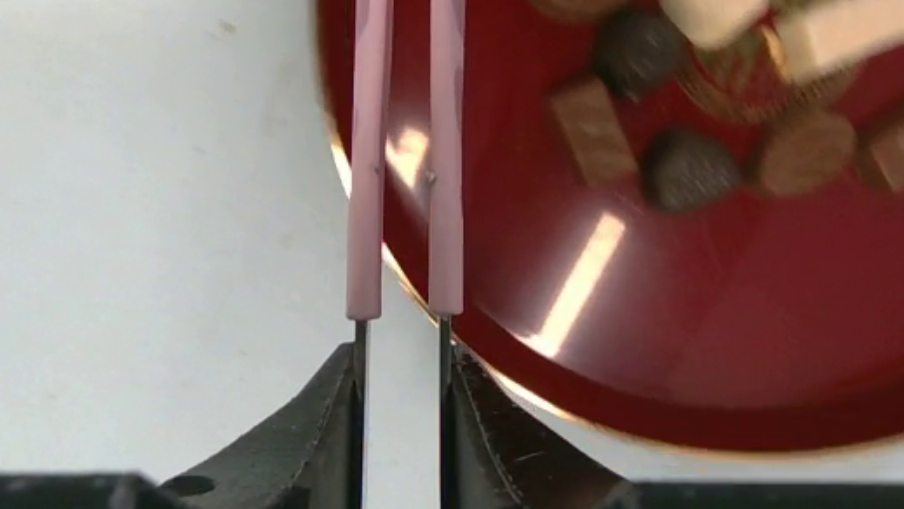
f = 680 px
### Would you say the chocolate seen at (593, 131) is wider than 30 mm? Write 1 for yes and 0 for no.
0

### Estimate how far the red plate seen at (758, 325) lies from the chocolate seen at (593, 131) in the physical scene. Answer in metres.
approximately 0.098 m

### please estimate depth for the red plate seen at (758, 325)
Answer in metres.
approximately 0.251 m

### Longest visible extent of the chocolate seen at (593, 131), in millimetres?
approximately 34 mm

